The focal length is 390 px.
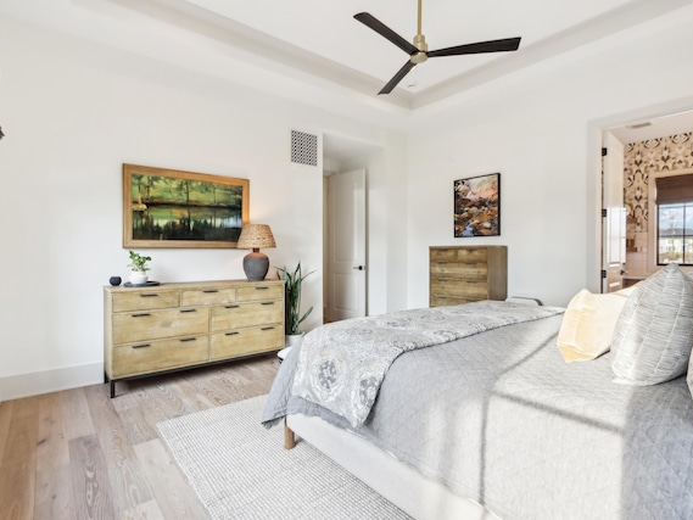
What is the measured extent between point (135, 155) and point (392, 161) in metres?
3.21

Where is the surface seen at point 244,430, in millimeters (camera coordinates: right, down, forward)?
(-602, 1000, 2251)

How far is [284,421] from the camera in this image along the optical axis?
6.84ft

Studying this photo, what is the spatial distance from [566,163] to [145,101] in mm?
4025

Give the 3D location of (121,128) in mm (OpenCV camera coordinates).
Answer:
(-1876, -1094, 3149)

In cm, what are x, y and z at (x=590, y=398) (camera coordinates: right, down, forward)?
(67, 38, 110)

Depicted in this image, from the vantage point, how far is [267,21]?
308cm

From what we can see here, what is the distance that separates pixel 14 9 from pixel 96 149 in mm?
1002

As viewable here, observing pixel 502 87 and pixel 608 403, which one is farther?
pixel 502 87

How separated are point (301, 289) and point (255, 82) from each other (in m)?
2.19

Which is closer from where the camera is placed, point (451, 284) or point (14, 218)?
point (14, 218)

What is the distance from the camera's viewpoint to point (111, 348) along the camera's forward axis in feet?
8.99

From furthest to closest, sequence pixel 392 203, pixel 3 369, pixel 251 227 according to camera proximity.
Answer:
pixel 392 203, pixel 251 227, pixel 3 369

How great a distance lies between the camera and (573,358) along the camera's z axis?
1.48 m

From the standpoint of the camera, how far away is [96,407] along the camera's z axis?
257cm

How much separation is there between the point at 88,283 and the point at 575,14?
4333 mm

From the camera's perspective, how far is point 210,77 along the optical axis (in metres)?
3.61

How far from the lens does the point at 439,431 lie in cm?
128

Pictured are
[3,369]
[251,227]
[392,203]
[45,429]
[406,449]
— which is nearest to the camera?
[406,449]

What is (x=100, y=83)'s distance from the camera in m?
3.05

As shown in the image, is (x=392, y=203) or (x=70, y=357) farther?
(x=392, y=203)

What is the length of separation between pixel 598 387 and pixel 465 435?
1.35ft

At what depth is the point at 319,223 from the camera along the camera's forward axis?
452 centimetres
